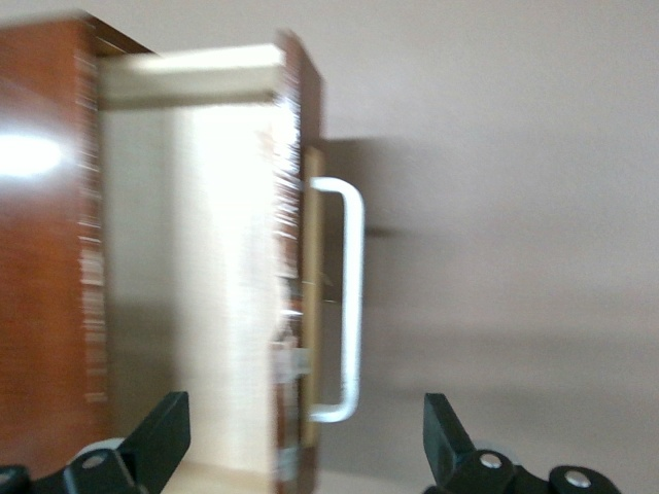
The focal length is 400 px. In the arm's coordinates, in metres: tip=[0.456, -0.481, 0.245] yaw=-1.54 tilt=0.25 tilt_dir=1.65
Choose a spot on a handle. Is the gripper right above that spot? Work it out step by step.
Handle: at (353, 313)
Spot straight below the gripper: (384, 287)
Offset right in the picture: about -0.002 m
Offset up in the picture: about 0.011 m (measured in the arm's xy plane; from this camera angle, the point appears below the landing spot)
Picture right, in the arm's axes = (cos(yaw), sin(yaw)) = (cos(-1.54), sin(-1.54)) = (0.031, -1.000)
Picture up, in the arm's axes = (-sin(yaw), cos(yaw)) = (1.000, 0.031)
Move = offset right * picture right + offset up * picture up = -0.002 * (0.031, -1.000) + 0.011 * (1.000, 0.031) = (0.011, 0.002) m
New position = tip + move = (0.456, -0.481) + (0.011, 0.002) = (0.467, -0.479) m
Length of the move = sqrt(0.011^2 + 0.002^2) = 0.011 m
Lined up (within 0.02 m)? 0.011 < 0.02, so yes
